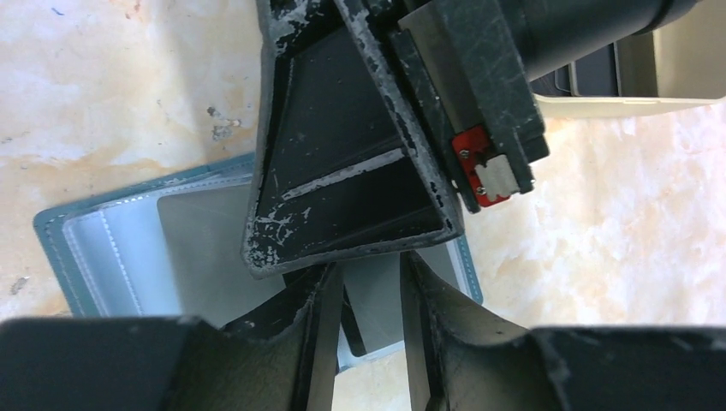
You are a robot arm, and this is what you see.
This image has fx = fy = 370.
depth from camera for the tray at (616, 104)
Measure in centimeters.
17.4 centimeters

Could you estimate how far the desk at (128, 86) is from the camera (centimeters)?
13.6 centimeters

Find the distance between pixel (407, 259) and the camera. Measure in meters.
0.124 meters

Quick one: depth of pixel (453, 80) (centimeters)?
7.9 centimeters

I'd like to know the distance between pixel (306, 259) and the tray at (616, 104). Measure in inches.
6.4 inches

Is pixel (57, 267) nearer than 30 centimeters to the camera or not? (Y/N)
Y

